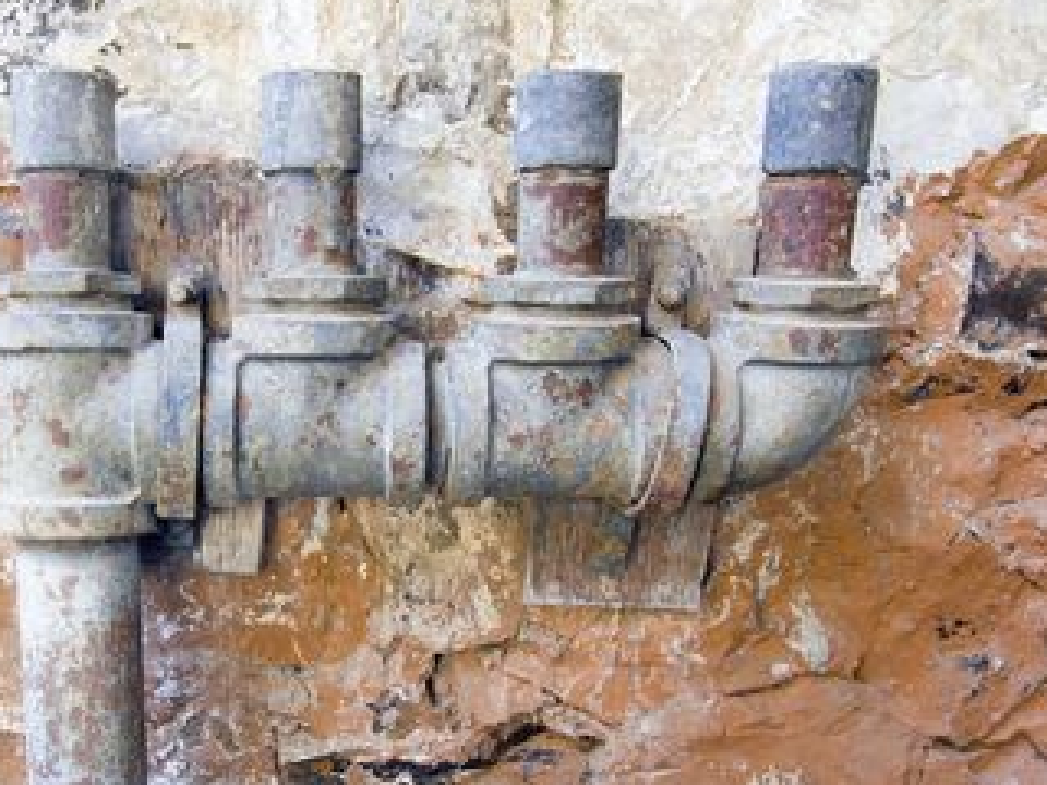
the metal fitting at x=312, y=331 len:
0.217 m
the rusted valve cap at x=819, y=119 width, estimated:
0.062 m
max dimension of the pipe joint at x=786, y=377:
0.132 m
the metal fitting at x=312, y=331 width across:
0.110 m
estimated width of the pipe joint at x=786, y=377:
0.083 m
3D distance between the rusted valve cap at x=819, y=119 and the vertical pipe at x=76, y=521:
0.432 m
